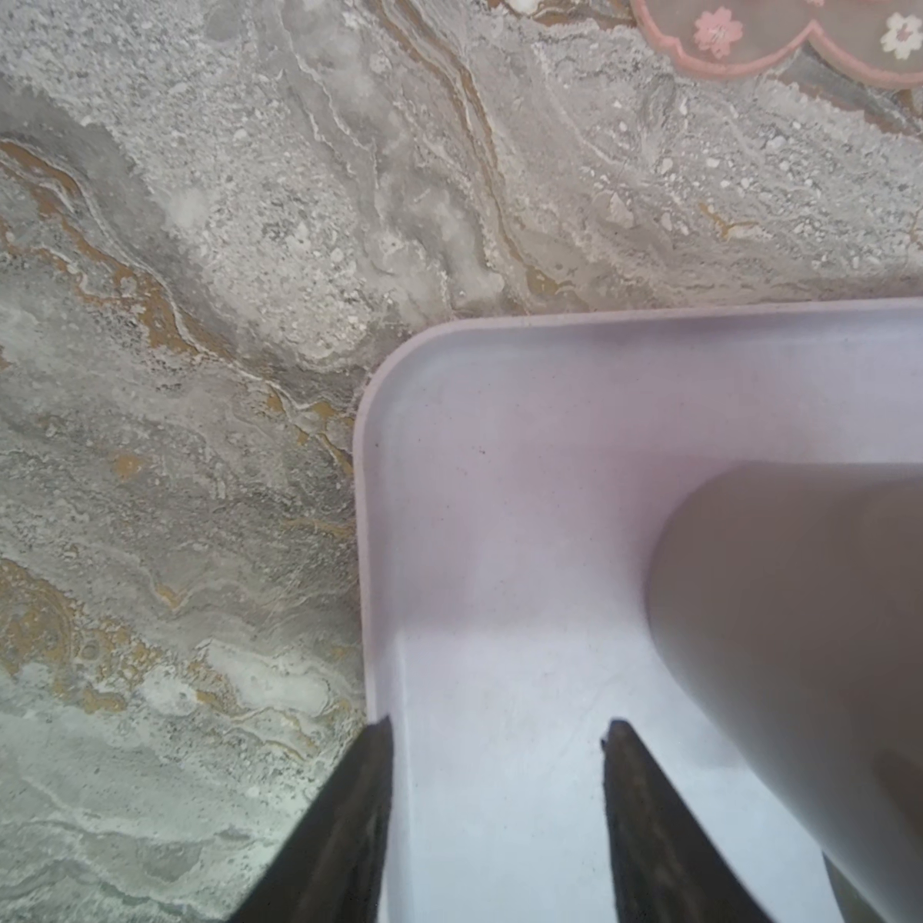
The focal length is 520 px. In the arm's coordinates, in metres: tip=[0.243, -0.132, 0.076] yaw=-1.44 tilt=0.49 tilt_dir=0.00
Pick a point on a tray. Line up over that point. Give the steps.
Tray: pixel (542, 431)
Spot straight below the gripper: (478, 634)
Offset right in the picture ≈ 0.021 m
Offset up in the picture ≈ 0.059 m
Picture right, in the arm's axes = (cos(yaw), sin(yaw)) = (cos(-1.44), sin(-1.44)) = (0.130, -0.991)
Picture up, in the arm's axes = (-sin(yaw), cos(yaw)) = (0.991, 0.130)
Move = offset right × picture right + offset up × picture up = 0.021 × (0.130, -0.991) + 0.059 × (0.991, 0.130) = (0.061, -0.013) m
Goal = tip + move = (0.243, -0.132) + (0.061, -0.013) = (0.304, -0.145) m
Length of the move = √(0.061² + (-0.013)²) = 0.062 m
Lined up before moving (within 0.02 m)? 0.062 ≥ 0.02, so no
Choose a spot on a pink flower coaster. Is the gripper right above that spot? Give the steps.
Pink flower coaster: pixel (891, 43)
Spot straight below the gripper: (478, 634)
Offset right in the picture ≈ 0.138 m
Offset up in the picture ≈ 0.178 m
Picture right, in the arm's axes = (cos(yaw), sin(yaw)) = (cos(-1.44), sin(-1.44)) = (0.130, -0.991)
Picture up, in the arm's axes = (-sin(yaw), cos(yaw)) = (0.991, 0.130)
Move = offset right × picture right + offset up × picture up = 0.138 × (0.130, -0.991) + 0.178 × (0.991, 0.130) = (0.194, -0.114) m
Goal = tip + move = (0.243, -0.132) + (0.194, -0.114) = (0.437, -0.246) m
Length of the move = √(0.194² + (-0.114)²) = 0.225 m
Lined up (within 0.02 m)? 0.225 ≥ 0.02, so no
